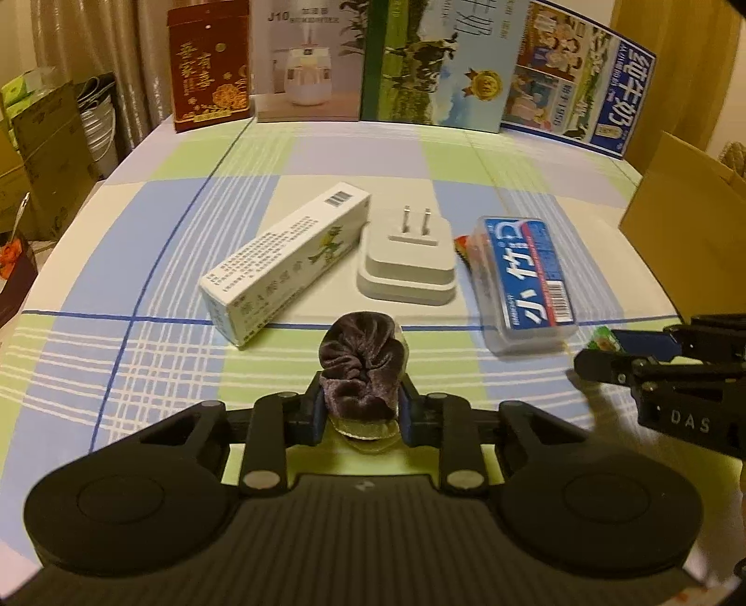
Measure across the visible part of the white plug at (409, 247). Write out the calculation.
Actual size ≈ 5.9 cm
Edges: (404, 302), (413, 211)
Size in the image = √((413 − 404)² + (302 − 211)²) = 91 px
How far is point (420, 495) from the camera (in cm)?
5.7
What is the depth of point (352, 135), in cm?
37.5
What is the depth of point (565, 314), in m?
0.181
